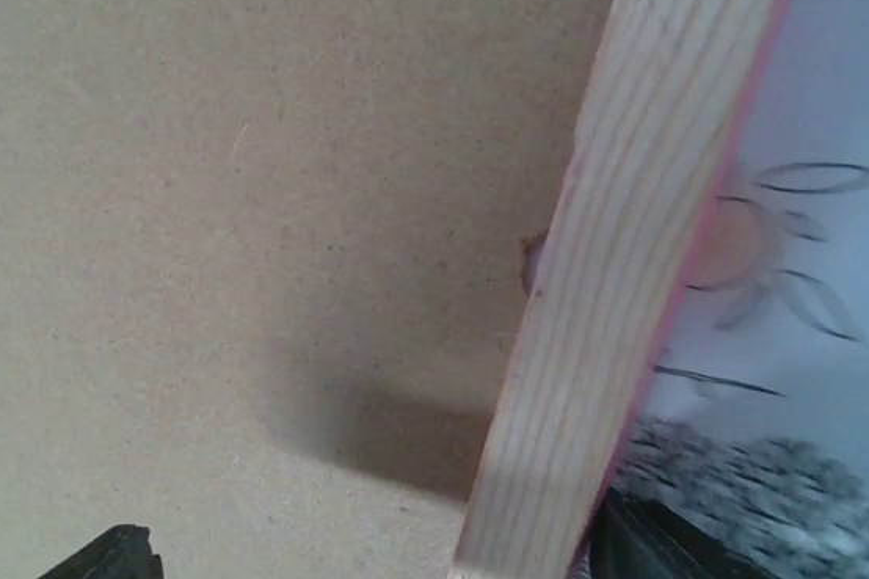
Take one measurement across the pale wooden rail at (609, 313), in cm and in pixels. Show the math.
Real span ≈ 1.5 cm
Endpoints: (533, 289), (657, 329)
Span in pixels = √((657 − 533)² + (329 − 289)²) = 130 px
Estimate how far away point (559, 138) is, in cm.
8.6
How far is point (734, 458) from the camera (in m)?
0.09
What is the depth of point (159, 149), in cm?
12.0
